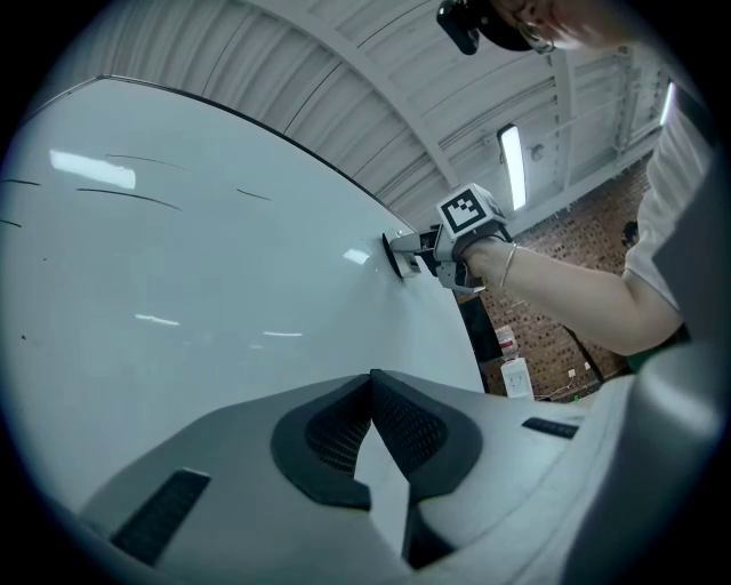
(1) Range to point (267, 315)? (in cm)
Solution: About 12.6 centimeters.
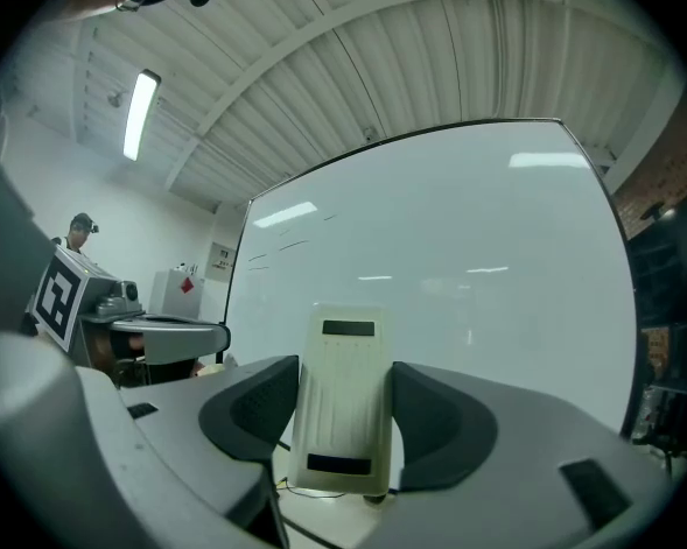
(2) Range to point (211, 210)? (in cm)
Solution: About 230.6 centimeters.
